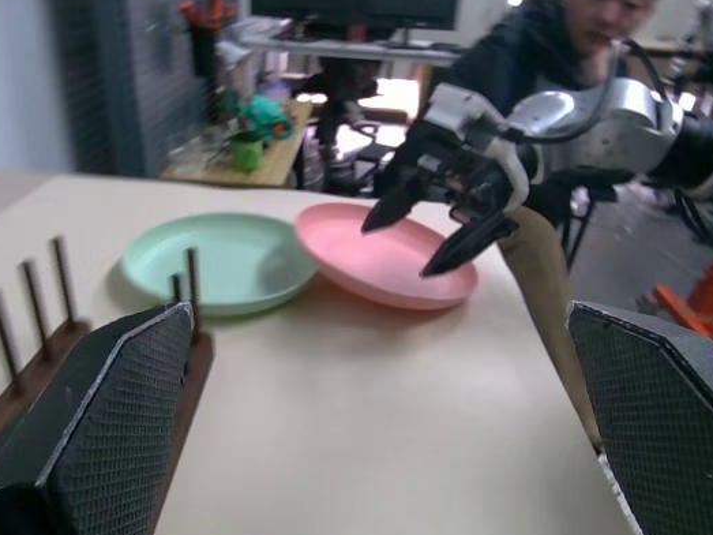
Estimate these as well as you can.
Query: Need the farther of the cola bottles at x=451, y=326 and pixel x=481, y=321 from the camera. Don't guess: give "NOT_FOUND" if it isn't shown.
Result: NOT_FOUND
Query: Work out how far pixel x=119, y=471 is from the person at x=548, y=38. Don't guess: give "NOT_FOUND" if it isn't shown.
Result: 1026 mm
